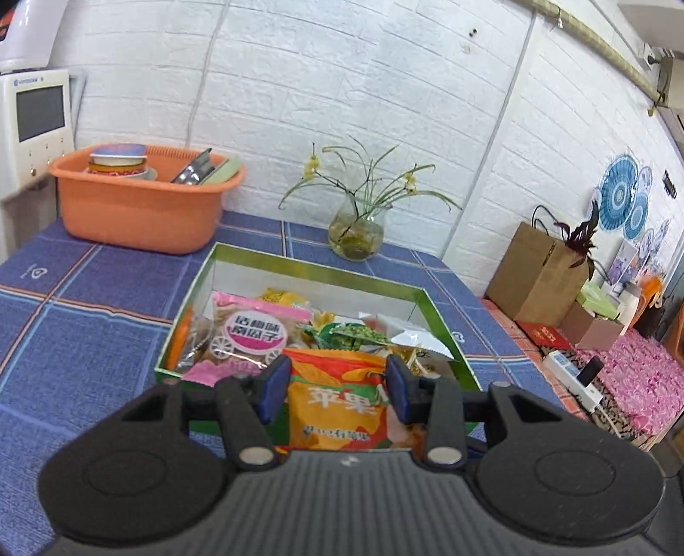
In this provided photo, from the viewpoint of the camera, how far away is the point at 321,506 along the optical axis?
0.045 meters

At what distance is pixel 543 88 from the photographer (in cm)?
62.0

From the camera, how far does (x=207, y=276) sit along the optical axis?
0.342m

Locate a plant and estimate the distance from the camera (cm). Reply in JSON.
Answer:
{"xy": [355, 231], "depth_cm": 60.8}

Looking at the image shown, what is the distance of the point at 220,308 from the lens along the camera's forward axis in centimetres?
23.2

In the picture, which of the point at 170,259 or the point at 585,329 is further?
the point at 585,329

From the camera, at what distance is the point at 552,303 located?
0.799m

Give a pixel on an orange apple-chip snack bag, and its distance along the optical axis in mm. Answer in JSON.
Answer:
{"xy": [338, 399], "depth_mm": 130}

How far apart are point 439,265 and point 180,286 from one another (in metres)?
0.594

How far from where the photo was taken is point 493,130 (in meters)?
0.671

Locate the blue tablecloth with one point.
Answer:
(75, 325)

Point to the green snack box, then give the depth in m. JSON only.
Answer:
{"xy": [318, 276], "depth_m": 0.400}

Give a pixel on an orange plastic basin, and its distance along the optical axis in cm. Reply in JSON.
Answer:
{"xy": [140, 205], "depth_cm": 36.6}

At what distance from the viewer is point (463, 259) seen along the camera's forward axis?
854 millimetres

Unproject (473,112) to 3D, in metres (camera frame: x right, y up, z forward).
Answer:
(0.308, 0.394, 0.642)

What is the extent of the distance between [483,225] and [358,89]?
1.598ft

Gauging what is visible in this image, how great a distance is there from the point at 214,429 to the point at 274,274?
0.211 m

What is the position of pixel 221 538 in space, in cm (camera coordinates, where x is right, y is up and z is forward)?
(-2.0, -4.1, 3.5)

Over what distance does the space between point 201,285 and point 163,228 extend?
152 millimetres

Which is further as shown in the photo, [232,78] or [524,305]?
[524,305]

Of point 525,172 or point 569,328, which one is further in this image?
point 569,328

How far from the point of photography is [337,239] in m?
0.608
